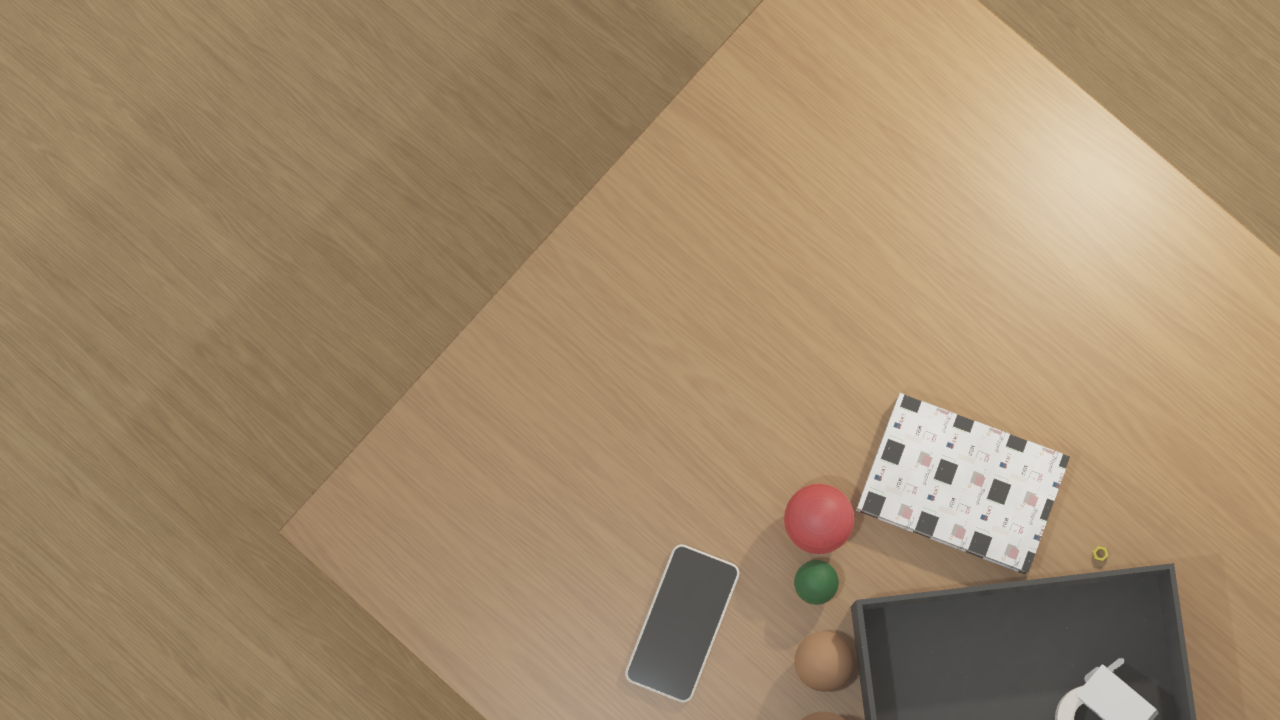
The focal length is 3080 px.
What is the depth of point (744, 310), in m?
2.993
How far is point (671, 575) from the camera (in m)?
2.944
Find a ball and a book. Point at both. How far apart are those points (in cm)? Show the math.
Ball: pixel (819, 518), depth ≈ 289.4 cm
Book: pixel (963, 483), depth ≈ 294.3 cm
Offset in the image plane ≈ 14.4 cm
Depth offset = 294.3 - 289.4 = 4.9 cm
Straight-line distance = √(offset in the image plane² + depth offset²) = √(14.4² + 4.9²) = 15.2 cm
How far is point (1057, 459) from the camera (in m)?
2.947
